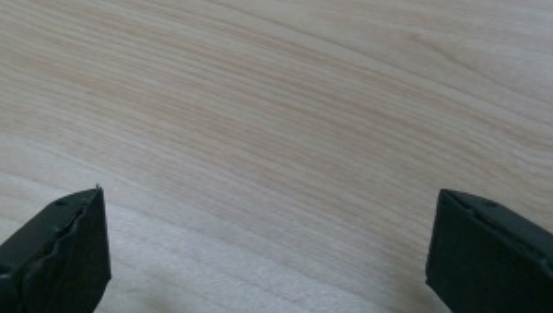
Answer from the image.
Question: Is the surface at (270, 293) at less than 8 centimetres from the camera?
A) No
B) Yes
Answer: A

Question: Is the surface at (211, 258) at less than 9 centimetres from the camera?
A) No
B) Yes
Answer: A

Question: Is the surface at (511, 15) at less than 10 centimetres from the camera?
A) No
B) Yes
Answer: A

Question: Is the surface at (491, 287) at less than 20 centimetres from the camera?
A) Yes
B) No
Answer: A

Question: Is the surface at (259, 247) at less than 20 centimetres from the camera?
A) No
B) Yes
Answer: B

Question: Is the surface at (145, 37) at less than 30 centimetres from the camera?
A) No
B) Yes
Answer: B

